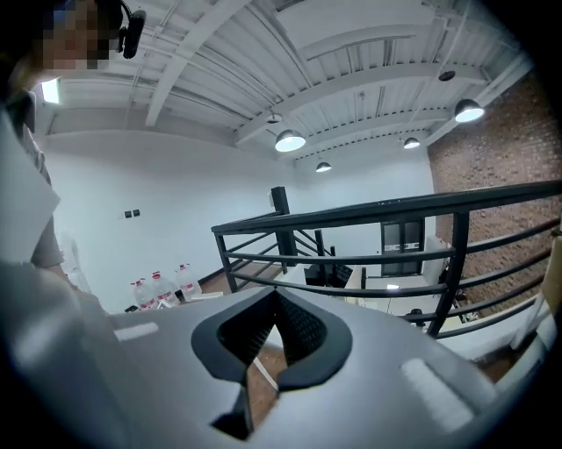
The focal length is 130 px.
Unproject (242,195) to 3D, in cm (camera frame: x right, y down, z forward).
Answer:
(-81.6, -59.3, 313.2)

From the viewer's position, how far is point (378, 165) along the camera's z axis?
422.6cm

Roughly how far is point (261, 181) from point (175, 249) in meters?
2.79

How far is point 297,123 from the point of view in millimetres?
2975

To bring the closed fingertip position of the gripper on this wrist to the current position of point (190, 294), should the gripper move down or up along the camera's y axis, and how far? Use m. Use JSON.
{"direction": "down", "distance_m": 1.027}

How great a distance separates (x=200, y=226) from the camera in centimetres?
222.2

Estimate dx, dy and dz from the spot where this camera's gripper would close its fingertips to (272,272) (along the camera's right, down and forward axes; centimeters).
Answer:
(-4.7, 67.4, 164.9)

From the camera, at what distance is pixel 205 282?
6.976ft

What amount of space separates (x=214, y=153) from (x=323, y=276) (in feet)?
13.34

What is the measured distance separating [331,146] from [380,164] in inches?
82.47

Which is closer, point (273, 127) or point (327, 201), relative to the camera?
point (273, 127)

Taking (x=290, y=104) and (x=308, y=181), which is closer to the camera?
(x=290, y=104)

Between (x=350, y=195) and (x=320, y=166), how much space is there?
6.606ft

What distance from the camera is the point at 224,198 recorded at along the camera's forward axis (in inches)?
105.87

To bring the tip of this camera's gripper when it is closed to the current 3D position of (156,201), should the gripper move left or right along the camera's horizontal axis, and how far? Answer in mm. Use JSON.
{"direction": "left", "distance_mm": 1814}

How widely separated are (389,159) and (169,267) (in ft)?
23.46

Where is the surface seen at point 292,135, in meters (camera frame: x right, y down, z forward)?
(0.247, -1.276, 1.811)

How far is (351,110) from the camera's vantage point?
2.45m

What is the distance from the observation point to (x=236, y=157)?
2992mm

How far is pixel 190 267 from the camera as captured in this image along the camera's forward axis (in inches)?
68.27

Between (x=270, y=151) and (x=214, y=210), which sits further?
(x=270, y=151)

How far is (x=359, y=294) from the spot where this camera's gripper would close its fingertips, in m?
0.66

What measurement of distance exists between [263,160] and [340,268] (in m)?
5.08

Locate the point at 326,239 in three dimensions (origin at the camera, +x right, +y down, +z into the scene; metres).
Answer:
(2.299, 0.940, 5.907)

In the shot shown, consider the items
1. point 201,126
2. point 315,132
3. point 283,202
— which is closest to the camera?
point 283,202

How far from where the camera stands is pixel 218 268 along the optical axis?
244.5 centimetres

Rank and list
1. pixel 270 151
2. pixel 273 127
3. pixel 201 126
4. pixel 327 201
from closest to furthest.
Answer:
pixel 201 126 < pixel 273 127 < pixel 270 151 < pixel 327 201
